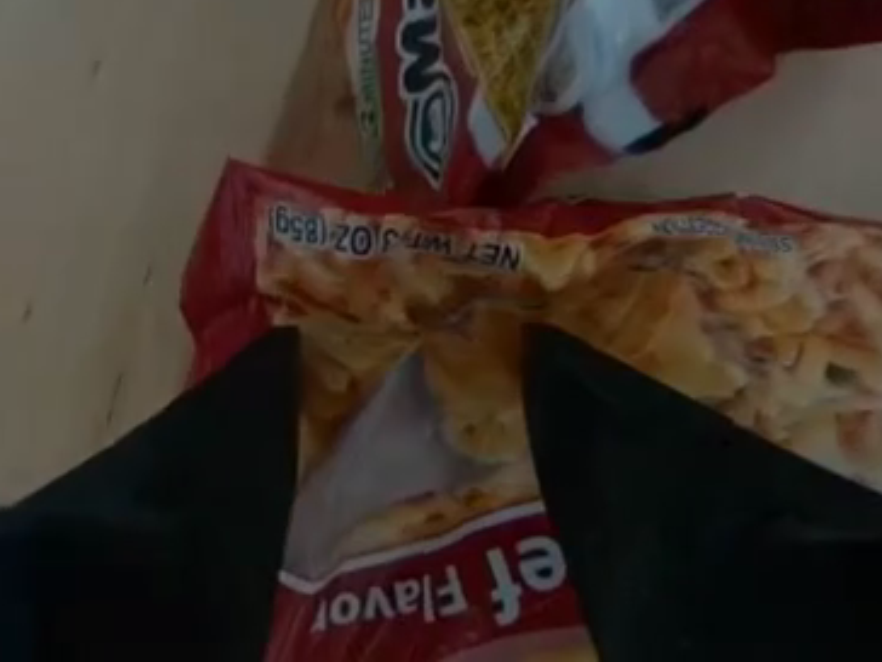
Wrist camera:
Operator: Is the red packet at (732, 347) rightward of where the gripper currently is?
Robot: Yep.
Operator: The red packet at (732, 347) — depth? Report lengths in centimetres. Number only.
Robot: 9.8
